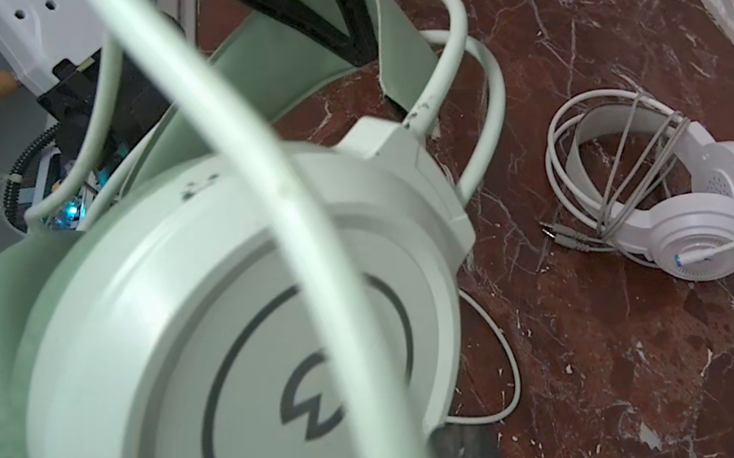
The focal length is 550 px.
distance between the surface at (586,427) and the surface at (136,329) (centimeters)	43.3
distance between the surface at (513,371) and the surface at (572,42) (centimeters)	41.3
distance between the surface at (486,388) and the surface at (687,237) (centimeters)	21.1
